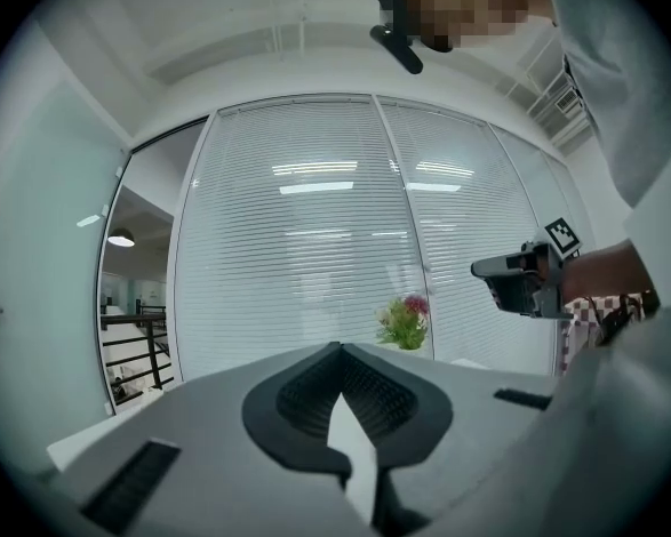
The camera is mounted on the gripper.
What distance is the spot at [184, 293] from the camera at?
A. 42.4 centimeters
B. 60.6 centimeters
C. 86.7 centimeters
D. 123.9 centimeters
B
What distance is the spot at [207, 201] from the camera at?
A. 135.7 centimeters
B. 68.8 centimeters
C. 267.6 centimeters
B
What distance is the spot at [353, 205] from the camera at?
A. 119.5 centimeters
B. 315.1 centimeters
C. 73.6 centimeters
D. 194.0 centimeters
C
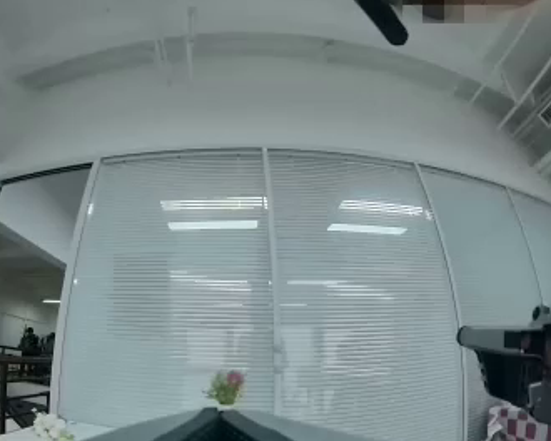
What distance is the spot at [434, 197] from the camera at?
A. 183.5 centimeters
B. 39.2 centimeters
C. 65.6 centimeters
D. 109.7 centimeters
A
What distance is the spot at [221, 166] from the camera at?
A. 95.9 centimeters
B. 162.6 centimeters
B
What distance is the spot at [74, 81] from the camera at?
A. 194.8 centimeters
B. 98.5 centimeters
A
